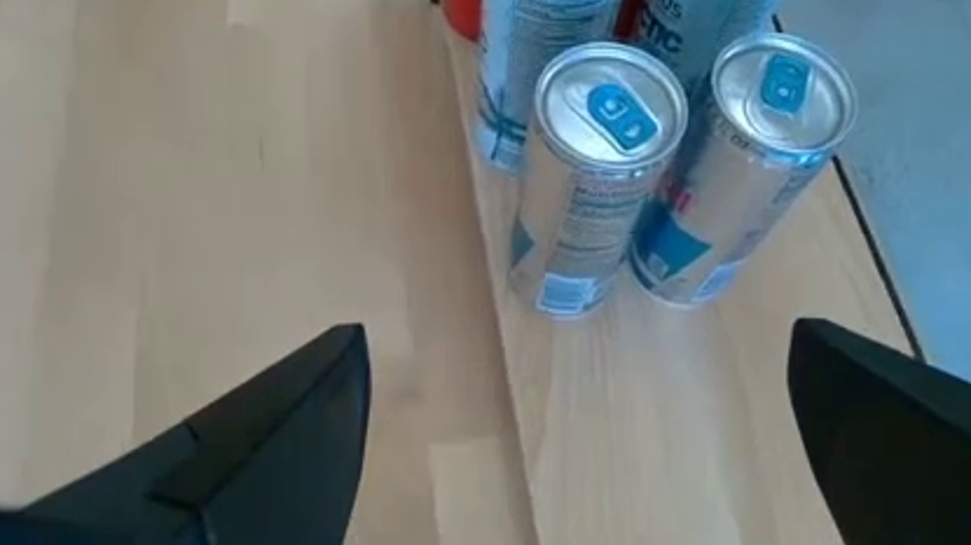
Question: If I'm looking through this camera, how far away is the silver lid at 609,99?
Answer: About 25.6 centimetres from the camera.

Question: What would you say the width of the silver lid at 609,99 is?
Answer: 5.0 centimetres or so.

